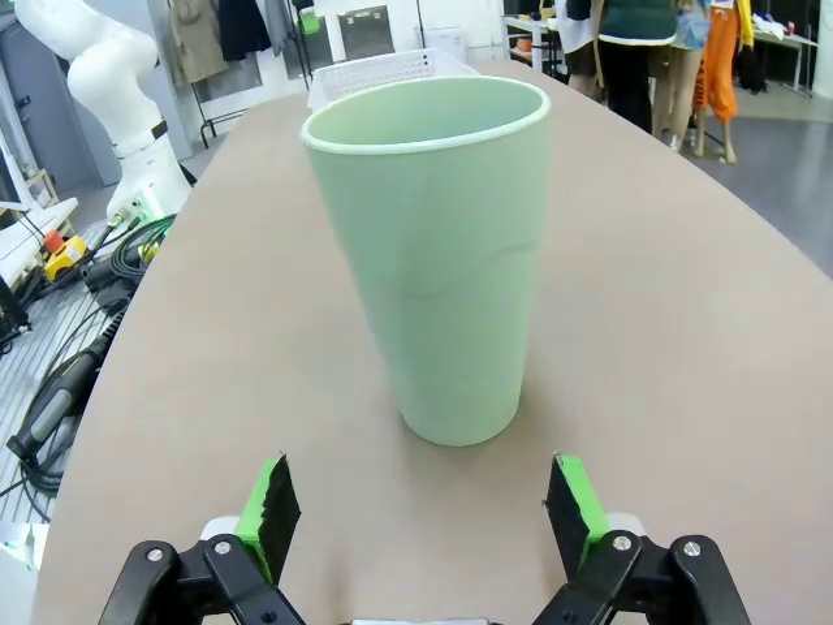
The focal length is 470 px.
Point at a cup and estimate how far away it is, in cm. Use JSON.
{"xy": [436, 261], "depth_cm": 14.9}
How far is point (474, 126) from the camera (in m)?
0.185
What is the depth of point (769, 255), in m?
0.313
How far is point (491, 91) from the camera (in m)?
0.173
